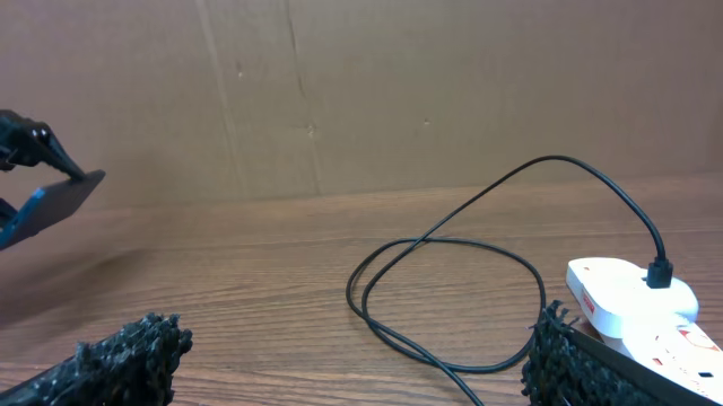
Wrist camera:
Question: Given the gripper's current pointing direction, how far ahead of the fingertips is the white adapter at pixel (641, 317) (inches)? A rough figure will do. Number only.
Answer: 5

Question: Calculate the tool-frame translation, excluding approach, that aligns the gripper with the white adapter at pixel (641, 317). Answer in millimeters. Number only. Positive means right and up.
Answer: 204, -115

